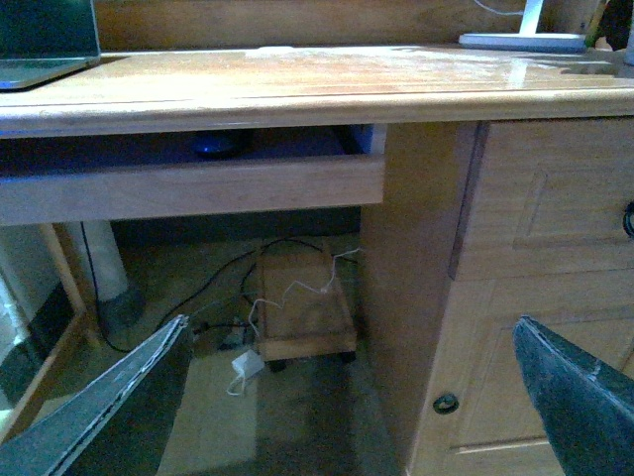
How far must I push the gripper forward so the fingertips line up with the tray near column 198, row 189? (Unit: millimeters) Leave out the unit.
256
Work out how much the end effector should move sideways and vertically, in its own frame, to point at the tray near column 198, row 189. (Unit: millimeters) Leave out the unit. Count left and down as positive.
[116, 67]
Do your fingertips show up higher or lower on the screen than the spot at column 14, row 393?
higher
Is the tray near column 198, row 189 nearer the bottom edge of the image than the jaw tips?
no
